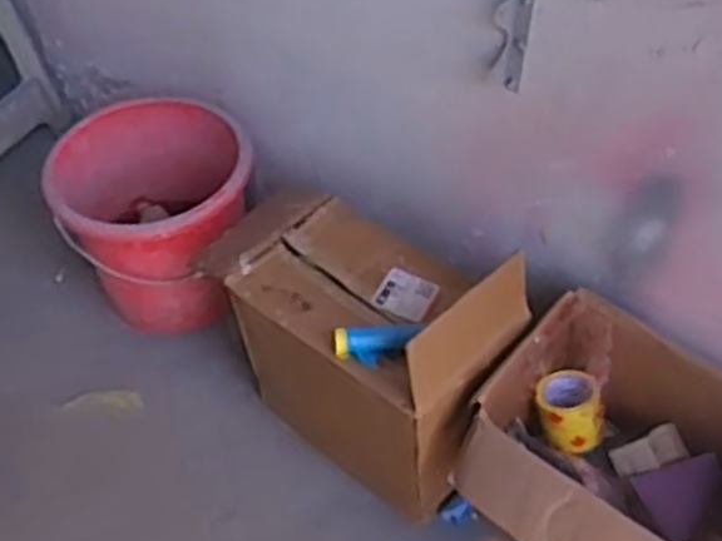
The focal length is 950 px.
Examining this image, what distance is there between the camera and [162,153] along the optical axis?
1901 mm

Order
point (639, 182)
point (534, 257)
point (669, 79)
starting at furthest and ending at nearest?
point (534, 257)
point (639, 182)
point (669, 79)

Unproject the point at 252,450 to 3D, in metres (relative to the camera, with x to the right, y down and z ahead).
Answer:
(-0.201, 0.334, 1.779)

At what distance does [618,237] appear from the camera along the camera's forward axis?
4.689 ft

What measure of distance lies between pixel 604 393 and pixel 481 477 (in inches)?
10.69

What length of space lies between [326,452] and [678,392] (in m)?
0.603

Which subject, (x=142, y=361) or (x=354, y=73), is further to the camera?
(x=142, y=361)

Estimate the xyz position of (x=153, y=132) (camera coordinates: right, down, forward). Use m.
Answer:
(-0.410, -0.275, 1.880)

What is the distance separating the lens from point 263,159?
1.906m

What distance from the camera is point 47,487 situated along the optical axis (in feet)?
5.738

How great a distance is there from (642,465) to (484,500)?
0.951ft

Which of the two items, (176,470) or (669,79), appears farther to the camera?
(176,470)

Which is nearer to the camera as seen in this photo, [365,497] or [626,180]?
[626,180]

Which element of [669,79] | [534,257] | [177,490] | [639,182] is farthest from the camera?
[177,490]

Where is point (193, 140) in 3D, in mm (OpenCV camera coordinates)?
(-334, -260, 1893)

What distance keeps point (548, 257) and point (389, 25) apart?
18.07 inches

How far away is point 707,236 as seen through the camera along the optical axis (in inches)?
51.88

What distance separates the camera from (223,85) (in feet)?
6.204

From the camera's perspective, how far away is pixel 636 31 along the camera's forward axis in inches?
47.95

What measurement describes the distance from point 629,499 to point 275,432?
67.5 cm

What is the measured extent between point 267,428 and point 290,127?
1.904 ft

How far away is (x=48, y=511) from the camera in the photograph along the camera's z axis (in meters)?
1.733

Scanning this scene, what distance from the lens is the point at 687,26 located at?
1163 millimetres
